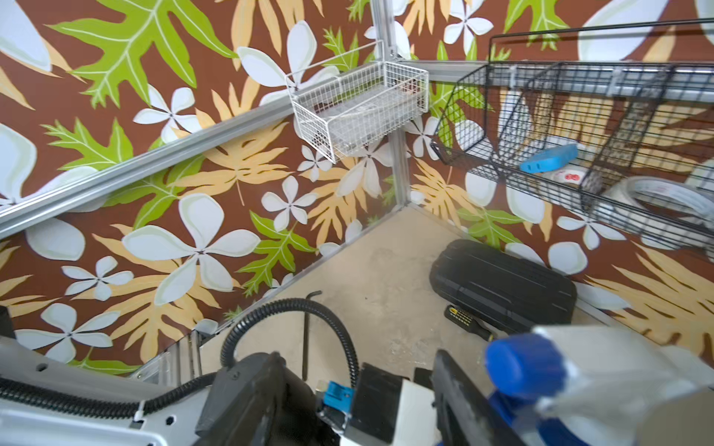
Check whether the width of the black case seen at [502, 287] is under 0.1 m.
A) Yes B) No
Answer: B) No
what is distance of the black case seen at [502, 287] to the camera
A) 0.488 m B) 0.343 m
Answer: A) 0.488 m
